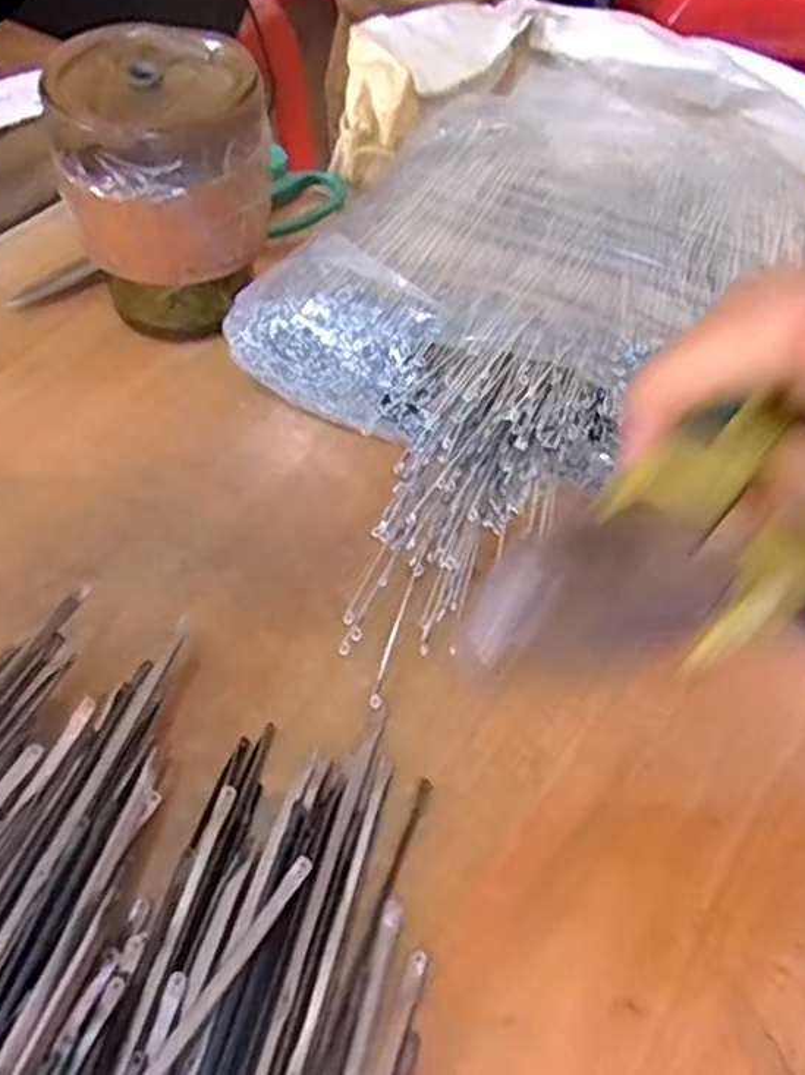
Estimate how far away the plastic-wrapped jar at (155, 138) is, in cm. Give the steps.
Edge pixels: (154, 23), (155, 286)
True size ≈ 11.0 cm
Size in the image = sqrt((155 - 154)^2 + (286 - 23)^2) = 263 px
Focal length ≈ 890 px
Depth = focal length * true size / size in the image = 890 * 11.0 / 263 = 37.2 cm
